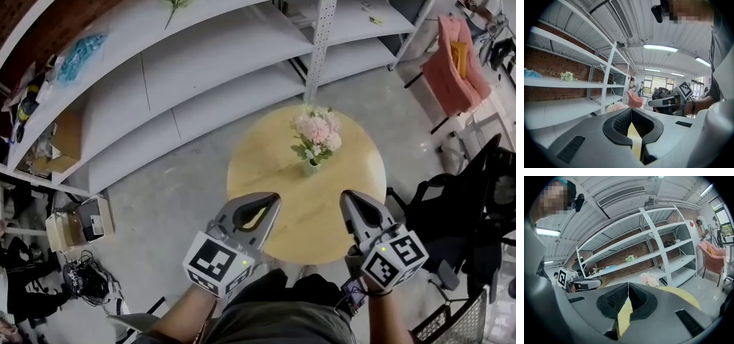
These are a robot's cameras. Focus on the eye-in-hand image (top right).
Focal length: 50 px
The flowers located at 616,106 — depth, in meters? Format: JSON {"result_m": 0.268}
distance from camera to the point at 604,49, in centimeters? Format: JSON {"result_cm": 102.6}
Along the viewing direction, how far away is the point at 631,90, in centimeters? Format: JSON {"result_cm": 233.0}
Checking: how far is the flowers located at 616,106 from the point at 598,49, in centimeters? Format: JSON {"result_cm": 147.5}
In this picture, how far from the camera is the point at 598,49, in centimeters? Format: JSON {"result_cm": 101.3}
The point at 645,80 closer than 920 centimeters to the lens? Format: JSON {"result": true}
